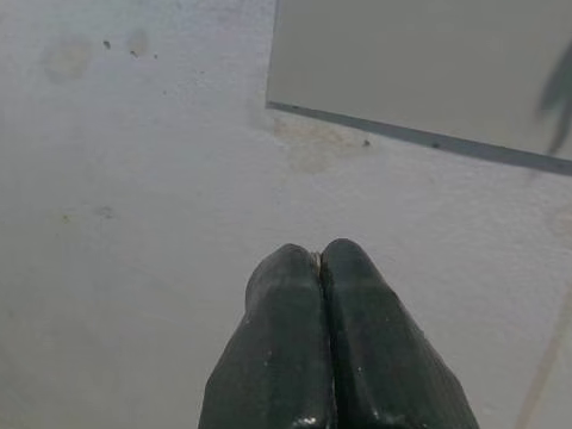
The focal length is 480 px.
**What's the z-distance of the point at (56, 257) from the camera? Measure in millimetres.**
That's 627 mm.

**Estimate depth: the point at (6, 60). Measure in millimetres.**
I'd estimate 555 mm.

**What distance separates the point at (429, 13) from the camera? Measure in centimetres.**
Somewhere near 33.7 cm.

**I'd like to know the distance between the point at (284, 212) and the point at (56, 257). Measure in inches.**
I'd say 14.0 in.

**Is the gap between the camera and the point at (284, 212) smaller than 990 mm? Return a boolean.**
True

